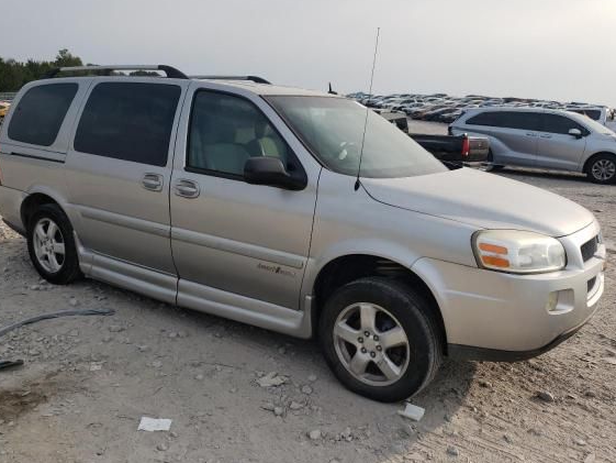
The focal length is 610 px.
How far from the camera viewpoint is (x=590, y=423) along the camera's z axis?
336cm

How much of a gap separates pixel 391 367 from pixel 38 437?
1.89m

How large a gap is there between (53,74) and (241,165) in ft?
8.78

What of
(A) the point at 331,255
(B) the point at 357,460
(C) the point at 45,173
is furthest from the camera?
(C) the point at 45,173

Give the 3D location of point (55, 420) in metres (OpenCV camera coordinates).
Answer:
(-1.34, 1.00, 3.19)

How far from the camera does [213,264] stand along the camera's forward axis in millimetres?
4040

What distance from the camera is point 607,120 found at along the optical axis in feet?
70.7

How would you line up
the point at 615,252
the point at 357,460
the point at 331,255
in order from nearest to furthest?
1. the point at 357,460
2. the point at 331,255
3. the point at 615,252

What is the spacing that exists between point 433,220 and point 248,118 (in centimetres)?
147

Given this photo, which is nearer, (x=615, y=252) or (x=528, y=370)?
(x=528, y=370)

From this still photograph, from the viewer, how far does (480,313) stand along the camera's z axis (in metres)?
3.15

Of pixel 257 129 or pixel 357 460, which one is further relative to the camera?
pixel 257 129

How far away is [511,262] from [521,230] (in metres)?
0.23

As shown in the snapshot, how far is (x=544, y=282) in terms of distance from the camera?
310cm

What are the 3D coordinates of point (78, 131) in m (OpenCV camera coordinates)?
(-1.85, -0.80, 4.87)

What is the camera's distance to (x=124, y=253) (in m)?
4.60

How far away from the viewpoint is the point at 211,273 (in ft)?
13.4

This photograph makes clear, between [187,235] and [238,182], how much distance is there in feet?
1.84

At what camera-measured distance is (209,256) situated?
4048mm

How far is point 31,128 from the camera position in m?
5.27

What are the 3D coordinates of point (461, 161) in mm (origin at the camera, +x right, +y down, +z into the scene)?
(2349, -1073, 9291)

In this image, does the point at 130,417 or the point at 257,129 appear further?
the point at 257,129

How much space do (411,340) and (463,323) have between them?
30 cm
